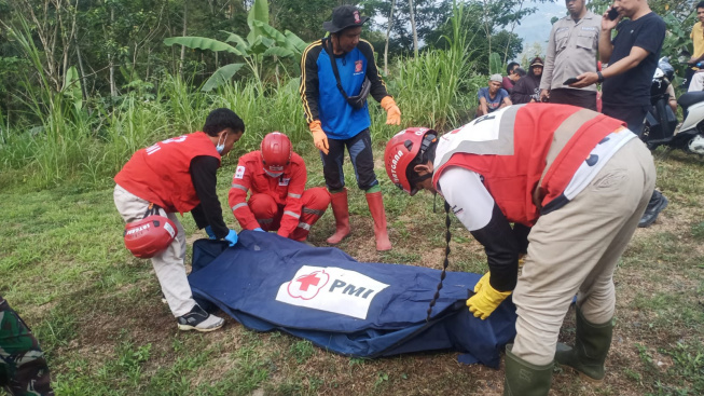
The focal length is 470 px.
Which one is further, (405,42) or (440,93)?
(405,42)

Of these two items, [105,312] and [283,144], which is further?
[283,144]

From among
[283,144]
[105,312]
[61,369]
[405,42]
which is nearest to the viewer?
[61,369]

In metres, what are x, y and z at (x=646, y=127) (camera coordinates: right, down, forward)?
(3.60, -0.86, 5.71)

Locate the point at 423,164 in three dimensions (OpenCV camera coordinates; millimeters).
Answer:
(323, -152, 2123)

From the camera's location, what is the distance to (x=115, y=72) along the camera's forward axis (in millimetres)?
14648

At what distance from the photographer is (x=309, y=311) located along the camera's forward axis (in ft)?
8.77

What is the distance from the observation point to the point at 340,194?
4.25 m

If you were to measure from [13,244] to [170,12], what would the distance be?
10.2 m

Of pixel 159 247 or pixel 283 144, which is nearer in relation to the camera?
pixel 159 247

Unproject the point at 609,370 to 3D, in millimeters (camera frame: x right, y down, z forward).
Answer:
(1296, 868, 2352)

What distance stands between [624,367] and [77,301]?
11.5 ft

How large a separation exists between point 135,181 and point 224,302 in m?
0.94

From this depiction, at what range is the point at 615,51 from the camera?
3.88 meters

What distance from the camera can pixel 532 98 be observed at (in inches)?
278

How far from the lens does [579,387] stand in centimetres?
223

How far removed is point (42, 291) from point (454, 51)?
6.08 meters

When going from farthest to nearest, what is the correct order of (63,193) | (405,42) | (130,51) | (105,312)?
(405,42), (130,51), (63,193), (105,312)

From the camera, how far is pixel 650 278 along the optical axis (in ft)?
10.5

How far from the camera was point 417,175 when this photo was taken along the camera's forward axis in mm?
2158

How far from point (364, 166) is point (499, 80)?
4.52 meters

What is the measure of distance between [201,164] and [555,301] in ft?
7.02

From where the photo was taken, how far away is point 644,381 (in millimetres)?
2266
